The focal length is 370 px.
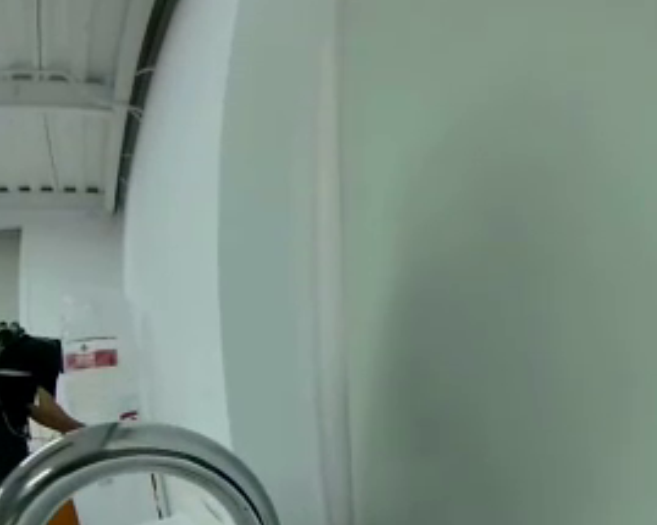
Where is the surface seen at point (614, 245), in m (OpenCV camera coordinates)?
(0.201, -0.025, 0.223)

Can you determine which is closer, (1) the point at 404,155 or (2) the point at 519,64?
(2) the point at 519,64

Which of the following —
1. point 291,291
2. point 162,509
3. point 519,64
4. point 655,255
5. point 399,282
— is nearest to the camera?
point 655,255

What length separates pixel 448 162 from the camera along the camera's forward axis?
374 mm

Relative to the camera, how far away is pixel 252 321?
44.9 cm

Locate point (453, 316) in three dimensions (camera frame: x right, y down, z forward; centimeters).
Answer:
(11.9, 4.9, 34.2)

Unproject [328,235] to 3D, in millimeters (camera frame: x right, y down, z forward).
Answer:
(0, -37, 525)

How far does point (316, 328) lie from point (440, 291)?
0.191 meters

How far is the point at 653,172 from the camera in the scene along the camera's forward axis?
0.675 ft

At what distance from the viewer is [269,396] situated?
0.437 metres

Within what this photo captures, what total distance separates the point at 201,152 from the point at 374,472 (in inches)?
20.31

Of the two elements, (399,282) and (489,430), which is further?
(399,282)

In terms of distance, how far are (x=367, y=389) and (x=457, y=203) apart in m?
0.246

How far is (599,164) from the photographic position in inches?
9.49

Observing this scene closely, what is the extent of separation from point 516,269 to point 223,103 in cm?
41.0

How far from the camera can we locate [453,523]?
297 millimetres

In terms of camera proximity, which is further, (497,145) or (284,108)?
(284,108)

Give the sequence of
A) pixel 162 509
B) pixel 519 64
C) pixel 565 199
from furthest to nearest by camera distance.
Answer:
pixel 162 509, pixel 519 64, pixel 565 199

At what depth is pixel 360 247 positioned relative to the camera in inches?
19.15

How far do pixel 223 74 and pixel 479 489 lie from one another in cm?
59.7

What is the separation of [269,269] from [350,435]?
0.242 meters

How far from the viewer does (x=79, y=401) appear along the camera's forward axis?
3.716 ft

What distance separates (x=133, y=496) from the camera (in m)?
1.058
